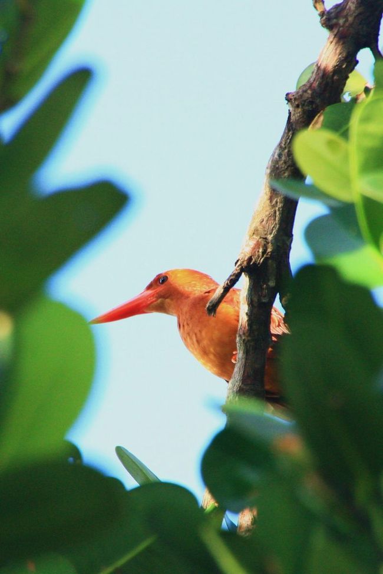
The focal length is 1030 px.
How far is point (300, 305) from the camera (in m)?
0.692
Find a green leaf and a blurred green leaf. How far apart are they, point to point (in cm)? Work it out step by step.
Green leaf: pixel (324, 161), depth ≈ 71.3 cm
Blurred green leaf: pixel (235, 468), depth ≈ 70.6 cm
Offset in the image plane ≈ 22.1 cm
Depth offset = 71.3 - 70.6 = 0.7 cm
Distance = √(offset in the image plane² + depth offset²) = √(22.1² + 0.7²) = 22.1 cm
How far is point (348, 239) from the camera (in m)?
0.731
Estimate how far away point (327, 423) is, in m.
0.667
